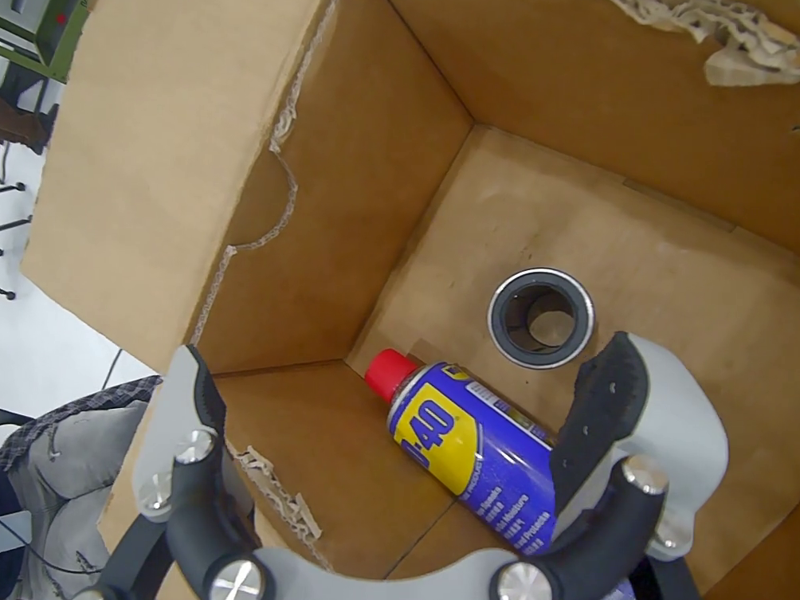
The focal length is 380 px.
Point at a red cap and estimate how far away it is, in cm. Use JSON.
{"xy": [385, 374], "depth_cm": 25.9}
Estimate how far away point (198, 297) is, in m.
0.192
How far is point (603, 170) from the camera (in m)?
0.231
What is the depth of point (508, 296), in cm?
21.0
